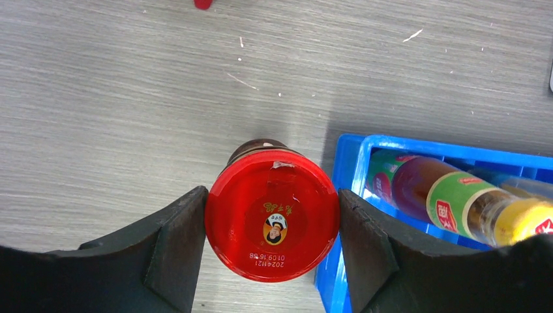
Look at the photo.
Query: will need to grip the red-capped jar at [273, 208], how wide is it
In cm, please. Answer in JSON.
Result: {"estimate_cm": 6.3}
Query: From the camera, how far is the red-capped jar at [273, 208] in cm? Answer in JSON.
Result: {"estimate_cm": 13.3}
